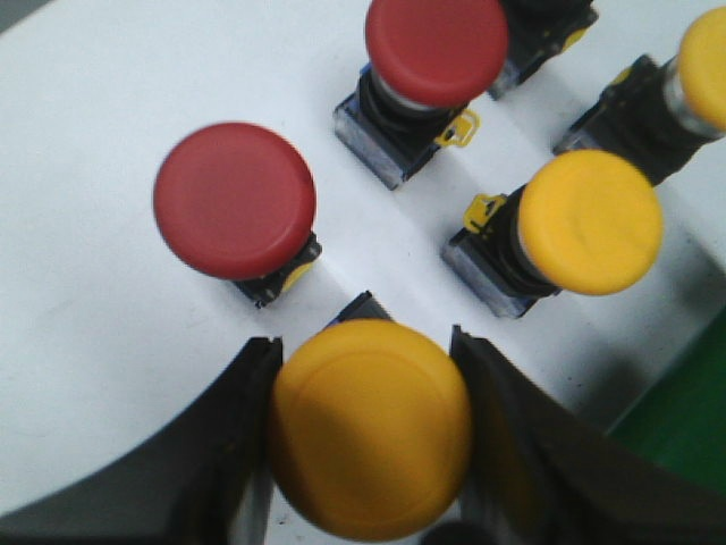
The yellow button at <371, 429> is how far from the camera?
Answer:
4.0 inches
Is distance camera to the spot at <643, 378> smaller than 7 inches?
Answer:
no
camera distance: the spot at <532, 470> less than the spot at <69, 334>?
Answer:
yes
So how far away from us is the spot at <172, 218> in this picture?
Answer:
5.1 inches
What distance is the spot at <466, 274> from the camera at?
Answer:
8.1 inches
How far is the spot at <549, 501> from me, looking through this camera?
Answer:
2.8 inches
